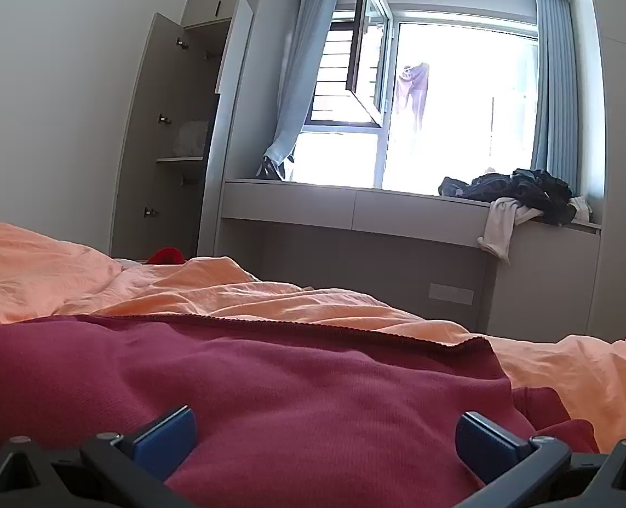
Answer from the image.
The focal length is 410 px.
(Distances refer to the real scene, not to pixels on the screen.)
**How distant is point column 231, row 140 from point column 541, row 56?**
Point column 231, row 140 lies at a distance from point column 541, row 56 of about 1.90 m.

**Point column 67, row 81 vs point column 246, row 128: is the first one farther from the camera?**
no

**If I'm looking through this camera, how far away is point column 121, row 1?**
The estimated depth of point column 121, row 1 from the camera is 1.78 m.

**Camera distance of point column 231, row 140?**
Point column 231, row 140 appears at a camera distance of 2.07 m.

**Distance between point column 237, row 247 and point column 117, row 38 please**
The straight-line distance between point column 237, row 247 and point column 117, row 38 is 1.42 m.

